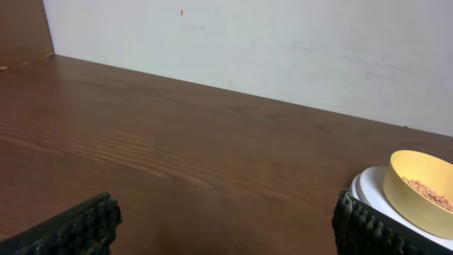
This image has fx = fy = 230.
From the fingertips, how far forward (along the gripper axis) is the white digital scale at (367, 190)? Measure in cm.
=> 17.2 cm
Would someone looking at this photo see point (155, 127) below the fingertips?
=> No
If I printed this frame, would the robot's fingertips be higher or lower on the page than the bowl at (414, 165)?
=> Lower
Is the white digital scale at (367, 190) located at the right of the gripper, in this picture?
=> Yes
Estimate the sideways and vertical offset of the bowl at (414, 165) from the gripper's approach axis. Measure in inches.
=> 10.5 in to the right, 4.7 in down
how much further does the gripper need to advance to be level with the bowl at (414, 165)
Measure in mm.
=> 198 mm
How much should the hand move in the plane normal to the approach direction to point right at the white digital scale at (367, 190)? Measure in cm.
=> 19.0 cm to the right, 14.1 cm down
